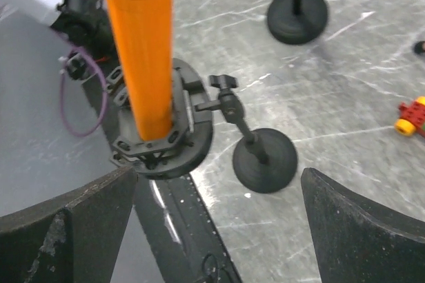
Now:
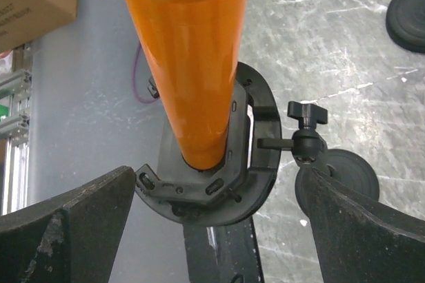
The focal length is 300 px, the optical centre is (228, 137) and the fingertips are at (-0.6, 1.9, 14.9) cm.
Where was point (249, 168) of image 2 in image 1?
[194, 123]
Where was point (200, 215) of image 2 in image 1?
[167, 163]
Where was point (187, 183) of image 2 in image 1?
[153, 141]
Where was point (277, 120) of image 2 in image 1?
[203, 91]
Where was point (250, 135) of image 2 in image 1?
[188, 104]
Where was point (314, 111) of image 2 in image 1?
[228, 78]
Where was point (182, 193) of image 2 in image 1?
[151, 146]
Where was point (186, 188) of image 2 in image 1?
[154, 143]
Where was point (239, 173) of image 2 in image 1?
[188, 125]
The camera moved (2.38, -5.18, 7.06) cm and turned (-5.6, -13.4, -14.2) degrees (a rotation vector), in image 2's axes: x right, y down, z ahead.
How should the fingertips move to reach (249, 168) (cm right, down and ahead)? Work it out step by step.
In image 1: (194, 123)
Lens distortion: small
With the camera's turn undone = (194, 123) rotated by (5.6, 13.4, 14.2) degrees = (272, 94)
Disparity in y = 94 - 168 = -74 px
Pixels from centre = 94 - 137 = -43 px
Depth = (focal length × move down - pixels from centre × move ahead) / disparity = (300 × (-5.18) - (-43) × 7.06) / (-74) = (-1554 - (-303.58)) / (-74) = -1250.42 / (-74) = 16.9 cm
Right of the camera = (x - centre x) × depth / focal length = (249 - 228) × 16.9 / 300 = 1.2 cm
Down from the camera = (y - centre y) × depth / focal length = (168 - 137) × 16.9 / 300 = 1.7 cm
From the fingertips = (right, down, depth) - fingertips = (1.2, 1.7, 16.9) - (-0.6, 1.9, 14.9) = (1.8, -0.2, 2.0) cm
Between the fingers? maybe
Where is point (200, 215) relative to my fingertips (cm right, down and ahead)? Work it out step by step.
In image 1: (167, 163)
Lens distortion: small
With the camera's turn undone = (167, 163) rotated by (5.6, 13.4, 14.2) degrees = (237, 127)
Disparity in y = 127 - 215 = -88 px
Pixels from centre = 127 - 137 = -10 px
Depth = (focal length × move down - pixels from centre × move ahead) / disparity = (300 × (-5.18) - (-10) × 7.06) / (-88) = (-1554 - (-70.6)) / (-88) = -1483.4 / (-88) = 16.9 cm
Right of the camera = (x - centre x) × depth / focal length = (200 - 228) × 16.9 / 300 = -1.6 cm
Down from the camera = (y - centre y) × depth / focal length = (215 - 137) × 16.9 / 300 = 4.4 cm
From the fingertips = (right, down, depth) - fingertips = (-1.6, 4.4, 16.9) - (-0.6, 1.9, 14.9) = (-1.0, 2.5, 2.0) cm
Between the fingers? no
